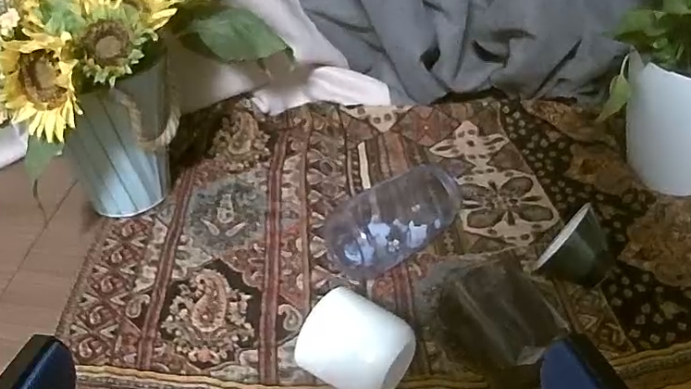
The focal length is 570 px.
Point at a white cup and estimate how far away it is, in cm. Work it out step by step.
Pixel: (352, 344)
Endpoints: (332, 386), (378, 305)
Size in the image = sqrt((378 - 332)**2 + (386 - 305)**2) = 93 px
True size ~ 6.4 cm
Depth = focal length * true size / size in the image = 570 * 6.4 / 93 = 39.2 cm
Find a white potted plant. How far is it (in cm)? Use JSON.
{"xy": [682, 85], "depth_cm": 44.9}
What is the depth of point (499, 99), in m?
0.690
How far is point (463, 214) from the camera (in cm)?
55.2
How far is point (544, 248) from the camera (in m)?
0.497
